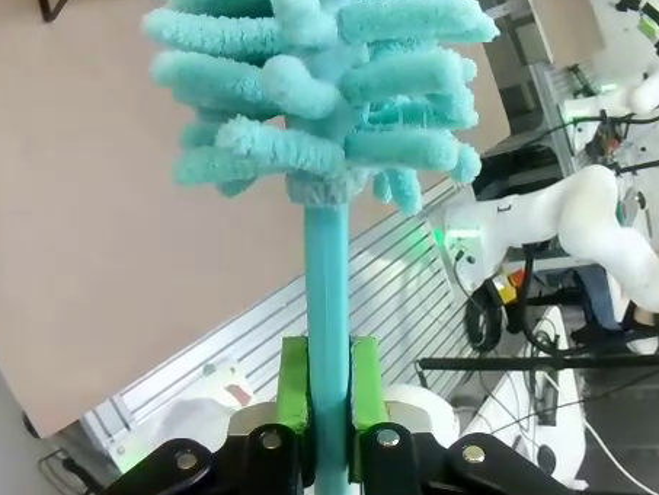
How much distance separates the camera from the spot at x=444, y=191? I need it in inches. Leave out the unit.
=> 49.5
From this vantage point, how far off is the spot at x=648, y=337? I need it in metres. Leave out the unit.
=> 2.308
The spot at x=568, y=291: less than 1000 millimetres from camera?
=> no
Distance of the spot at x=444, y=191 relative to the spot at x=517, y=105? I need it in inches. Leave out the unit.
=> 72.2
